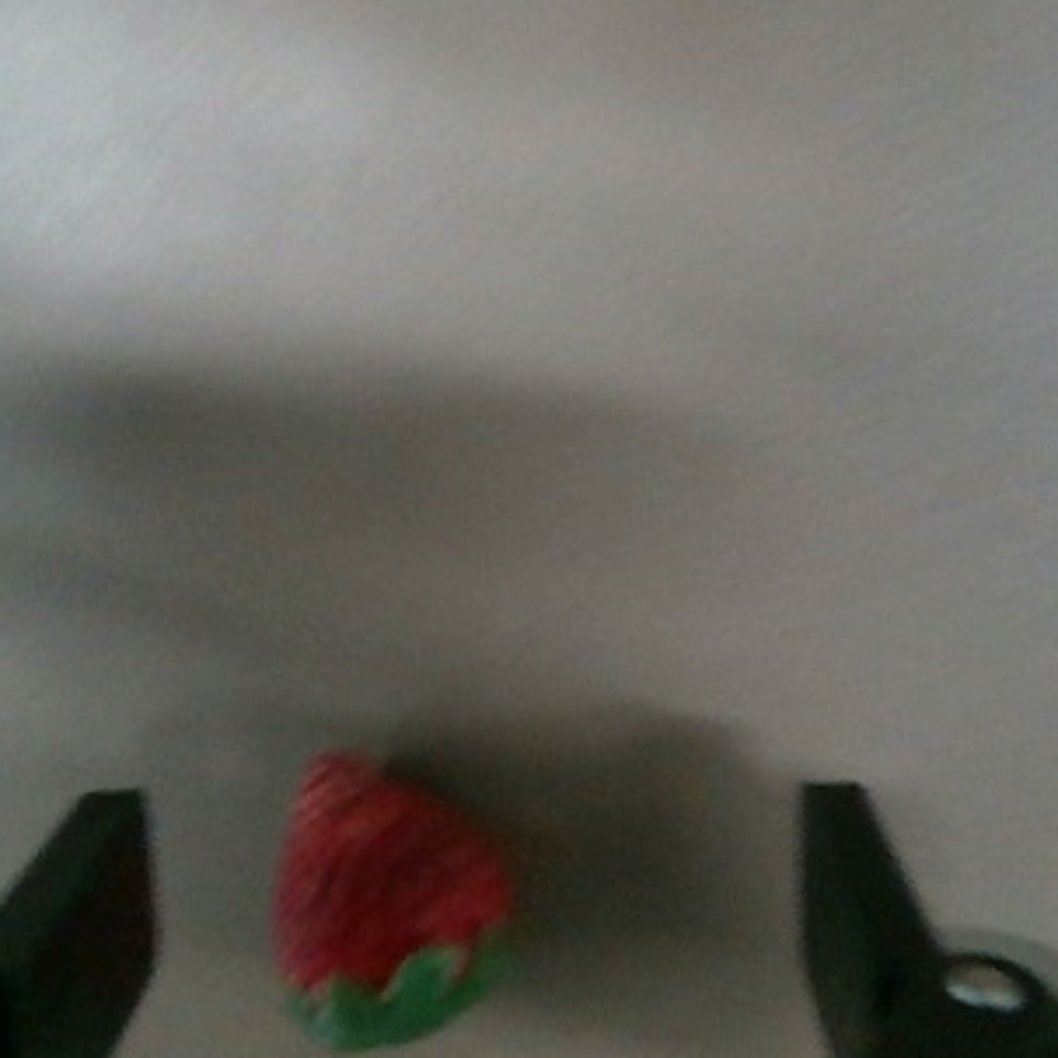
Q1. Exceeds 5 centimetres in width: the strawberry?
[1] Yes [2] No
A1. 2

